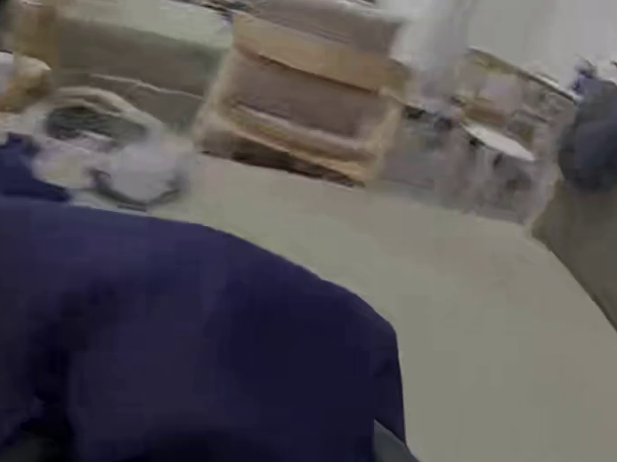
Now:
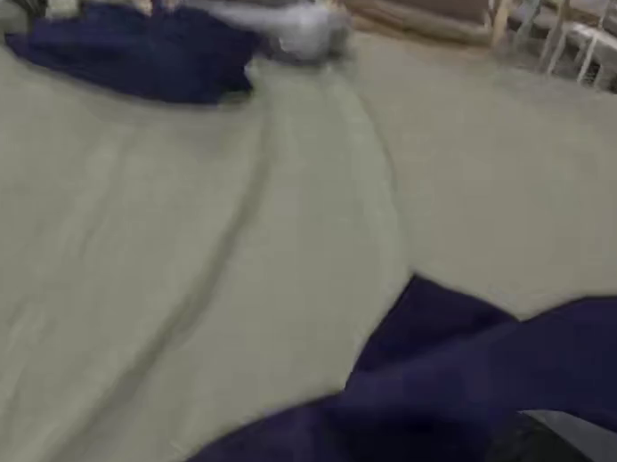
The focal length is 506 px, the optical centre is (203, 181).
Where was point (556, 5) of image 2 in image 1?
[464, 102]
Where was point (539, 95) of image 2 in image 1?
[398, 235]
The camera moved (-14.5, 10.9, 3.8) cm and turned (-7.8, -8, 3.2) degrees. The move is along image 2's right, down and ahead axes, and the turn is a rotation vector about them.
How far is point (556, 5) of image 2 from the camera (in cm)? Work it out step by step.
Same point in image 1: (464, 102)
Lens distortion: too large to triangulate
Estimated depth ≈ 236.3 cm
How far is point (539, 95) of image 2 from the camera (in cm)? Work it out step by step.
Same point in image 1: (398, 235)
Lens distortion: too large to triangulate
Estimated depth ≈ 79.1 cm
